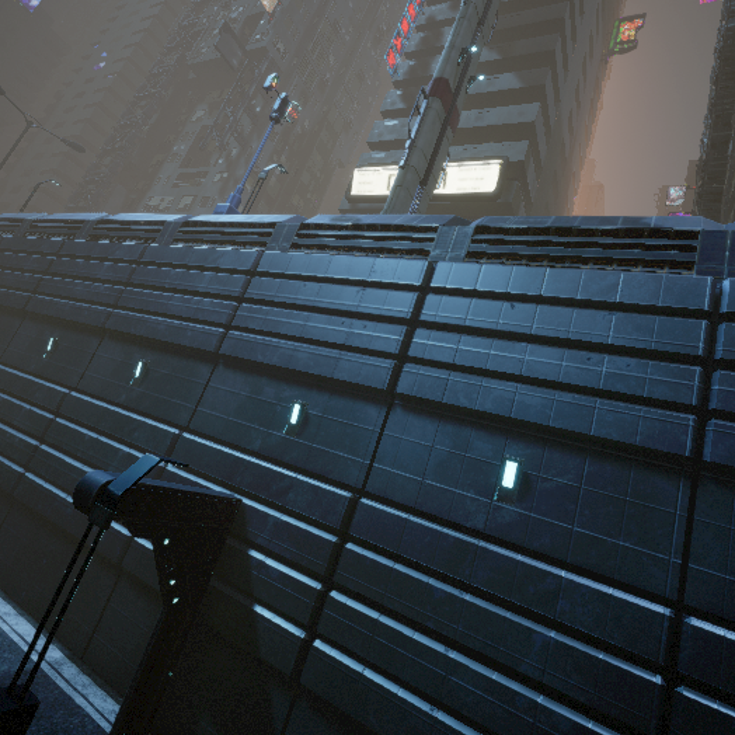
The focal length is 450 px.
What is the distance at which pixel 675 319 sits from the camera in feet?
26.9

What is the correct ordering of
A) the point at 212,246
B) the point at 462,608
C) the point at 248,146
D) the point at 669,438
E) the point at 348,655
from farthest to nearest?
the point at 248,146 > the point at 212,246 > the point at 348,655 > the point at 462,608 > the point at 669,438

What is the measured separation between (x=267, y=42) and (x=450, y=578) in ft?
170

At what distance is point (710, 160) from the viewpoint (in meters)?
21.4

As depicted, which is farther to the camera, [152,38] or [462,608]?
[152,38]

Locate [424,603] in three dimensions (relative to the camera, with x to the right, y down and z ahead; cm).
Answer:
(108, 437, 849)

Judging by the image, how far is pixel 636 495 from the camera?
25.3 ft

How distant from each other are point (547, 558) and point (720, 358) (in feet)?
15.6

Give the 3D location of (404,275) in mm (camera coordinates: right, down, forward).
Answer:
(986, -2395, 11448)

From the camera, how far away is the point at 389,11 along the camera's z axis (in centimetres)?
5669

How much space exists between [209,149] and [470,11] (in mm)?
39179

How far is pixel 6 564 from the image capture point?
14.5 metres

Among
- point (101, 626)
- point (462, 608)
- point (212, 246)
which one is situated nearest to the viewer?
point (462, 608)

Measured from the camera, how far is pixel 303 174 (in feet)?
162

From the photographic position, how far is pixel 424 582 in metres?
8.62

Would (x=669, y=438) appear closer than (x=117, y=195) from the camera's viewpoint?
Yes

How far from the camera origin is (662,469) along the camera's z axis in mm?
7666

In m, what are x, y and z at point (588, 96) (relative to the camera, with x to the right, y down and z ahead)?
(20.37, -25.01, 39.11)

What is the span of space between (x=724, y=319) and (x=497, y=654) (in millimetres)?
7269

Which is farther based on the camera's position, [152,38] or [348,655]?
[152,38]

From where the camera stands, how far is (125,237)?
19588 mm

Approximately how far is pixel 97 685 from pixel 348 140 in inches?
2306

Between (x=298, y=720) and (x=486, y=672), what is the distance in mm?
3920
